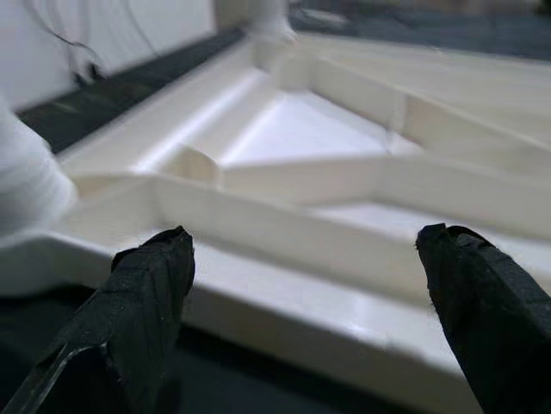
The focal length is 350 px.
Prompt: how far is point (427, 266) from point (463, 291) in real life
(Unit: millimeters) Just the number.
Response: 21

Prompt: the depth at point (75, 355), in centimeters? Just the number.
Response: 5.5

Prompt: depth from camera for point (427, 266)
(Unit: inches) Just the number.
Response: 3.9

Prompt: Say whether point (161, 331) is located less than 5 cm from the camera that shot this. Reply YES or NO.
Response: NO

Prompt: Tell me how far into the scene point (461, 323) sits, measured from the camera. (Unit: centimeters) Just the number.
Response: 7.9

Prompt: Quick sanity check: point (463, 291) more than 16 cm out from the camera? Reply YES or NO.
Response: NO

